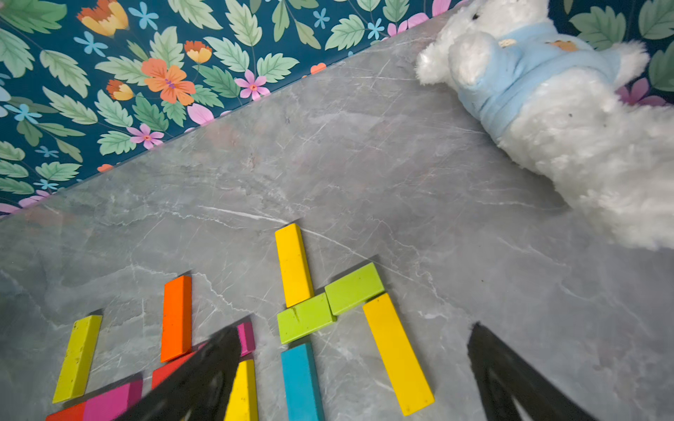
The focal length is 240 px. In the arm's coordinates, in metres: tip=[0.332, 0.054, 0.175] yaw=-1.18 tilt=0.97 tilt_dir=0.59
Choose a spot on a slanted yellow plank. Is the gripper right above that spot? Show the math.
Slanted yellow plank: at (397, 352)
Spot straight below the gripper: (391, 339)
Offset right in the picture ≈ 0.005 m
Offset up in the picture ≈ -0.010 m
Picture right, in the arm's axes = (cos(yaw), sin(yaw)) = (cos(-1.18), sin(-1.18)) = (0.381, -0.925)
Picture up, in the arm's axes = (-sin(yaw), cos(yaw)) = (0.925, 0.381)
Move = offset right * picture right + offset up * picture up = 0.005 * (0.381, -0.925) + (-0.010) * (0.925, 0.381) = (-0.007, -0.008) m
New position = tip + move = (0.332, 0.054) + (-0.007, -0.008) = (0.325, 0.046) m
Length of the move = sqrt((-0.007)^2 + (-0.008)^2) = 0.011 m
Lined up (within 0.02 m)? 0.011 < 0.02, so yes
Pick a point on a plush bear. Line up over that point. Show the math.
Plush bear: at (547, 108)
Spot straight below the gripper: (391, 339)
Offset right in the picture ≈ 0.150 m
Offset up in the picture ≈ 0.159 m
Picture right, in the arm's axes = (cos(yaw), sin(yaw)) = (cos(-1.18), sin(-1.18)) = (0.381, -0.925)
Picture up, in the arm's axes = (-sin(yaw), cos(yaw)) = (0.925, 0.381)
Move = offset right * picture right + offset up * picture up = 0.150 * (0.381, -0.925) + 0.159 * (0.925, 0.381) = (0.204, -0.078) m
New position = tip + move = (0.332, 0.054) + (0.204, -0.078) = (0.536, -0.024) m
Length of the move = sqrt(0.204^2 + (-0.078)^2) = 0.218 m
Lined up already (within 0.02 m)? 0.218 >= 0.02, so no
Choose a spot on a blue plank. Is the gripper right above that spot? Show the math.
Blue plank: at (301, 382)
Spot straight below the gripper: (391, 339)
Offset right in the picture ≈ -0.089 m
Offset up in the picture ≈ -0.036 m
Picture right, in the arm's axes = (cos(yaw), sin(yaw)) = (cos(-1.18), sin(-1.18)) = (0.381, -0.925)
Picture up, in the arm's axes = (-sin(yaw), cos(yaw)) = (0.925, 0.381)
Move = offset right * picture right + offset up * picture up = -0.089 * (0.381, -0.925) + (-0.036) * (0.925, 0.381) = (-0.067, 0.069) m
New position = tip + move = (0.332, 0.054) + (-0.067, 0.069) = (0.265, 0.123) m
Length of the move = sqrt((-0.067)^2 + 0.069^2) = 0.096 m
Lined up (within 0.02 m)? 0.096 >= 0.02, so no
